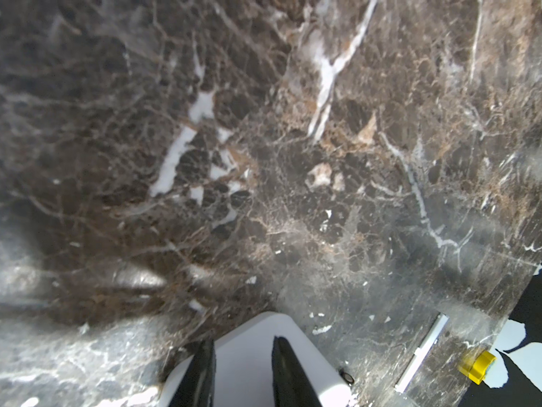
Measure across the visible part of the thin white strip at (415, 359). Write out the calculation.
Physical span ~ 9.6 cm
Opposite edges: (397, 391), (444, 314)
Apparent span = sqrt((444 - 397)**2 + (391 - 314)**2) = 90 px
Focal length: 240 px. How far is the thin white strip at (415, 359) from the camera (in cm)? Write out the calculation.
Depth = focal length * physical span / apparent span = 240 * 9.6 / 90 = 25.6 cm
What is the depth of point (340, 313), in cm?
17.0
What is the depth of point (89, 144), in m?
0.073
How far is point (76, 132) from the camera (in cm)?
7.1
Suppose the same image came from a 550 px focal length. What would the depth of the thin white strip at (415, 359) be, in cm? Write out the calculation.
Depth = focal length * physical span / apparent span = 550 * 9.6 / 90 = 58.7 cm
